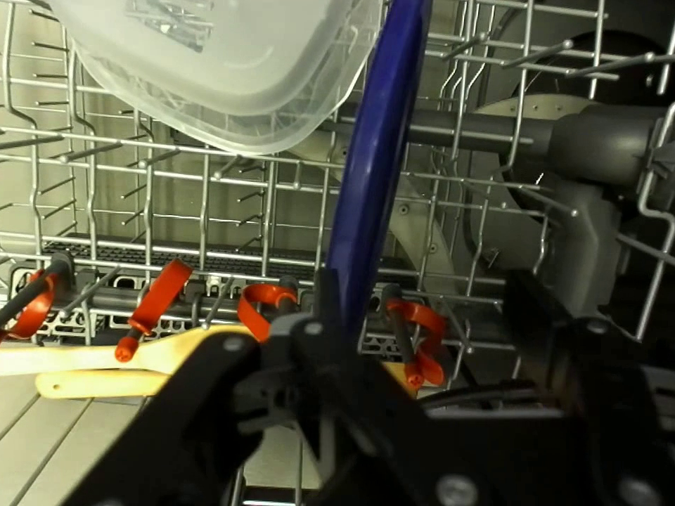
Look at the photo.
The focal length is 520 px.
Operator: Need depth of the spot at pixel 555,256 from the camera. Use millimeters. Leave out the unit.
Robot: 386
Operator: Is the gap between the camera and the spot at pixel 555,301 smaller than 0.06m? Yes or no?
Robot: no
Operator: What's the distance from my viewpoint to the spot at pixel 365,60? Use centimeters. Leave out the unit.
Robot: 29.8
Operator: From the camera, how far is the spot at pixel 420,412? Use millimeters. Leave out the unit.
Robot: 89
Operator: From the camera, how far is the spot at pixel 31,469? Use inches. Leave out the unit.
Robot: 13.7
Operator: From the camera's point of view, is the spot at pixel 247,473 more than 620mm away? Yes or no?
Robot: no
